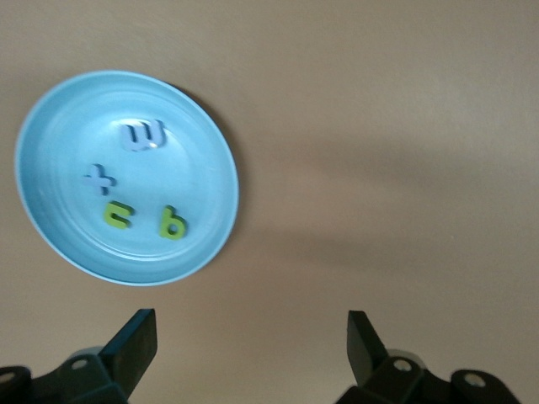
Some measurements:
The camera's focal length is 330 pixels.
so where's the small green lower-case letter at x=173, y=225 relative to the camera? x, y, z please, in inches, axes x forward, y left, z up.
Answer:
(12.8, 3.9, -0.8)
